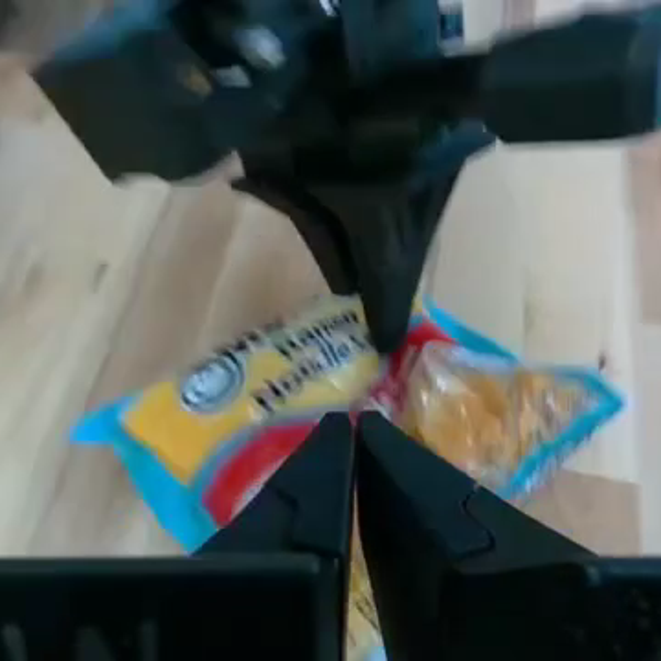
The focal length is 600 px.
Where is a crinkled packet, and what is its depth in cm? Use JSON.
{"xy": [202, 434], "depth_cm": 17.1}
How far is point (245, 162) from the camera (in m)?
0.19
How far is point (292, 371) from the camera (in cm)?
18.3
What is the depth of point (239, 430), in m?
0.17
